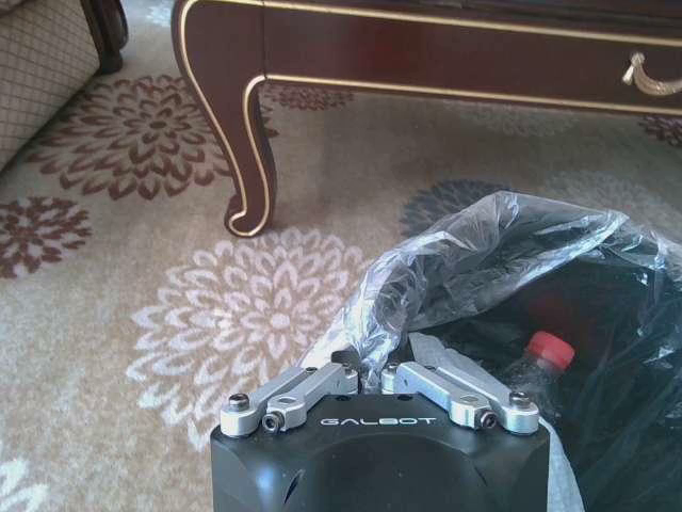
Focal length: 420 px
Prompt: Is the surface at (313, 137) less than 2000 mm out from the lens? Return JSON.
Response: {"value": true}

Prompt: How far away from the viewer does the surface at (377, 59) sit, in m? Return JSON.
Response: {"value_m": 0.56}

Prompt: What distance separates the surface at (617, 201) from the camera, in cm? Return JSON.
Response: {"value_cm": 99}

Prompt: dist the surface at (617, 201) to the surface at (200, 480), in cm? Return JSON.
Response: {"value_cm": 104}

